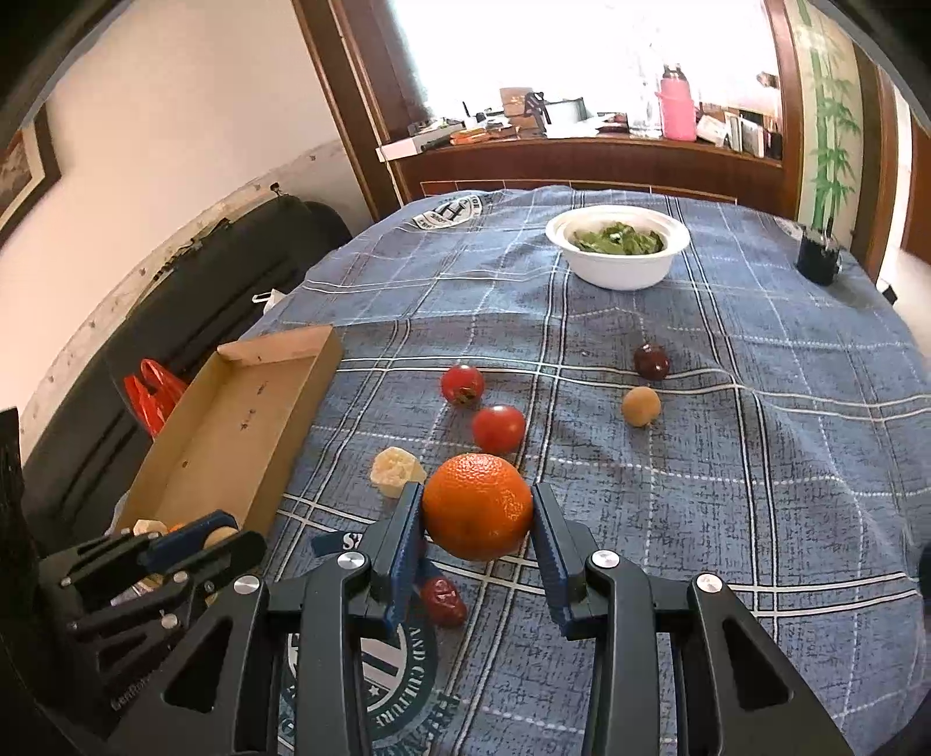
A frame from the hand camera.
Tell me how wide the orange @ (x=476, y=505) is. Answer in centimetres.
3.4
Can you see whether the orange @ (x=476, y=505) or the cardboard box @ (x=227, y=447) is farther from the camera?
cardboard box
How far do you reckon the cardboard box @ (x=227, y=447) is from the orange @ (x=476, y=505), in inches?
12.7
